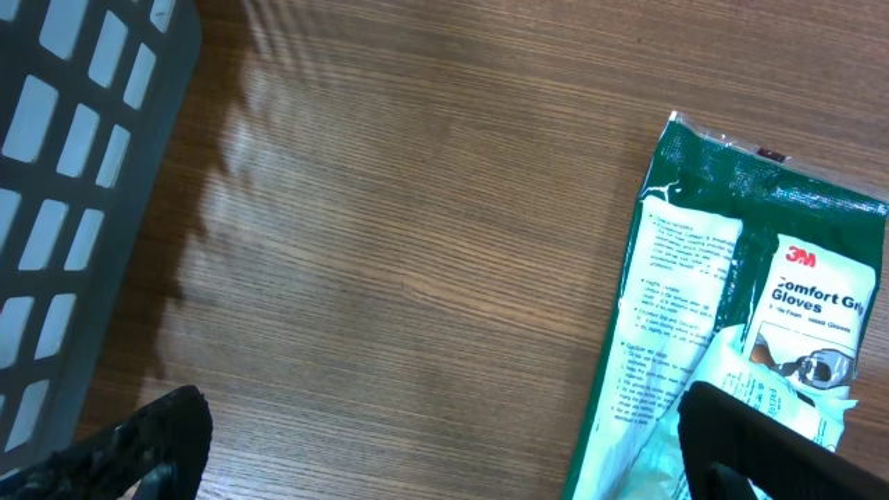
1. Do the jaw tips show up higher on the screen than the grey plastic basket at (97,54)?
no
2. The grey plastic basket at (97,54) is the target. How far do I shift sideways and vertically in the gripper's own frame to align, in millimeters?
left 128, up 65
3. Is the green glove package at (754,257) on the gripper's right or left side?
right
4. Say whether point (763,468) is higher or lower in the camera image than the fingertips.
lower
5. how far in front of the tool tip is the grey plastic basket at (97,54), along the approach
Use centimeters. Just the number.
10.9
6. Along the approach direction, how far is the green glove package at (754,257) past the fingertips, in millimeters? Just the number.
136
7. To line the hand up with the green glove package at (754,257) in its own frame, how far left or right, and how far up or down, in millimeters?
right 160, down 33
